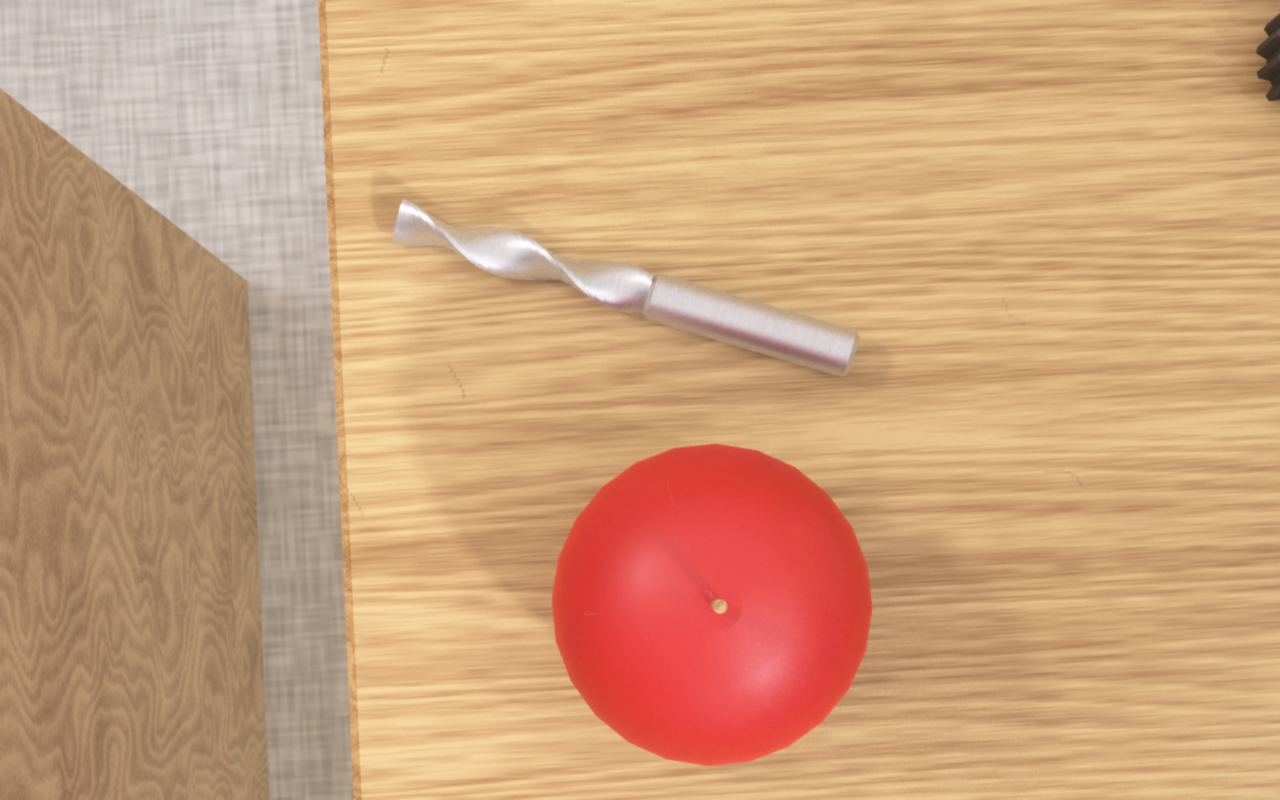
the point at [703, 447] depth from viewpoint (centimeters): 42
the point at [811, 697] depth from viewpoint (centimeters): 40
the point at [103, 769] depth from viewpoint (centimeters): 94
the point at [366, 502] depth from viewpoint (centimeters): 45
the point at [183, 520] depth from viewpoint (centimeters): 115
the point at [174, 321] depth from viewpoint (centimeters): 115
